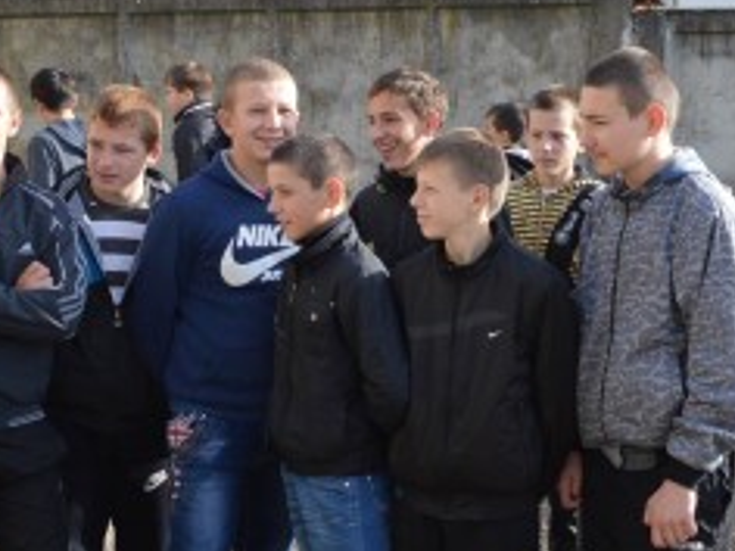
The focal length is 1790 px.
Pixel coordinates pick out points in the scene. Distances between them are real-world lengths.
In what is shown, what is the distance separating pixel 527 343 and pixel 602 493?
435 millimetres

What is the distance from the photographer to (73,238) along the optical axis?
5.01 metres

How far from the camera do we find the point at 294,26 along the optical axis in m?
11.0

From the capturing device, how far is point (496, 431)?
4.54 metres

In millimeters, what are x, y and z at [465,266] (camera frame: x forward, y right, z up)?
(4634, 255, 24)

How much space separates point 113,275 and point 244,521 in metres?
0.87

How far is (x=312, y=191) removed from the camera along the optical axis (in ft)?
15.4

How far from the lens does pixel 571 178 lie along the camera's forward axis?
20.7 ft

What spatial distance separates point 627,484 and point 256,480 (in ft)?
3.87

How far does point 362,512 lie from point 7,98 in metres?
1.51

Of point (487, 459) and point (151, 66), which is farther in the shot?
point (151, 66)

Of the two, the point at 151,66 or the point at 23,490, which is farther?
the point at 151,66

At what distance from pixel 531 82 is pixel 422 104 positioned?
16.7ft

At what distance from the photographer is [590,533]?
4.69 metres

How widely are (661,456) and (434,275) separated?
29.8 inches

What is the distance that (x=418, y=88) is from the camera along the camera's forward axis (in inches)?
222

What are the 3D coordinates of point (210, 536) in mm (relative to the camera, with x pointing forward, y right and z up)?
(4989, -434, -724)

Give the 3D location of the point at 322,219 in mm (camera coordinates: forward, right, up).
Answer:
(4751, -118, 148)

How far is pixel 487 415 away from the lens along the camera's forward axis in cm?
454

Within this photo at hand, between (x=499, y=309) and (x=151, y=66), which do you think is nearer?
(x=499, y=309)

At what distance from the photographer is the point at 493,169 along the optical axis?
460 cm
